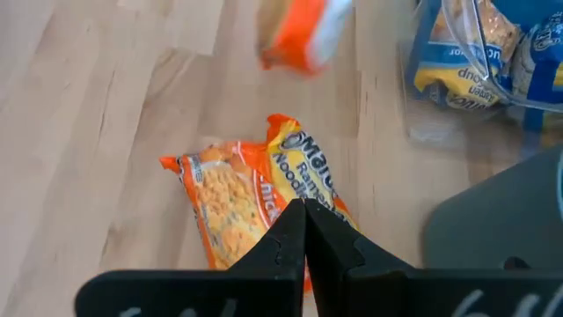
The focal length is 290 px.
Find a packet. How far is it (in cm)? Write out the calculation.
Position in the image: (243, 179)
Edges: (196, 217), (327, 166)
Span in the image = sqrt((327 - 196)^2 + (217 - 166)^2) = 141 px
Physical span: about 9.4 cm
Distance = focal length * physical span / span in the image = 290 * 9.4 / 141 = 19.3 cm
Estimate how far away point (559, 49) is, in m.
0.23
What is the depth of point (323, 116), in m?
0.26
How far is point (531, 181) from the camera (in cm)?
14.8
